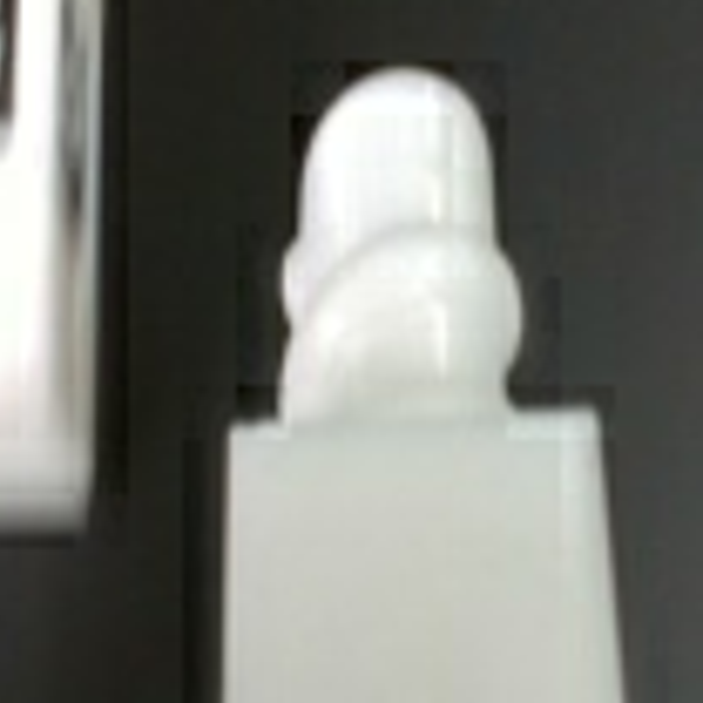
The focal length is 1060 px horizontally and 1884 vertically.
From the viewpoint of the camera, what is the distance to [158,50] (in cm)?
17.2

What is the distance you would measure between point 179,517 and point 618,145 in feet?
0.26

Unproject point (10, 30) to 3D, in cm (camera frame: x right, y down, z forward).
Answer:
(-4.4, -2.3, 14.0)

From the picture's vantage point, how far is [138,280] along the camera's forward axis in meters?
0.17

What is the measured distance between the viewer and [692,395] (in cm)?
16.9

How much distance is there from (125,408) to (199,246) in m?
0.02

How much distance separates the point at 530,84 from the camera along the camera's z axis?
0.579 ft

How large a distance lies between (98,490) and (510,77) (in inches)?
2.98

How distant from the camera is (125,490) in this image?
15.9 centimetres

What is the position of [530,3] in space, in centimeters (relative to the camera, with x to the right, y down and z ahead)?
(3.0, -3.2, 17.9)

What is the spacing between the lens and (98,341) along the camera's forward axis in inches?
6.42

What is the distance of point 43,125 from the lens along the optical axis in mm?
137

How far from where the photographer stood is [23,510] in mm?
156

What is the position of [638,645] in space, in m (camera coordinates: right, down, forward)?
(0.044, 0.025, 0.161)

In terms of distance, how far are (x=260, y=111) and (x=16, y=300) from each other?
5.1 centimetres

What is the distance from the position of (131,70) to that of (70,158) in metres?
0.03

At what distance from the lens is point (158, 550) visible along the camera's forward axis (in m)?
0.16
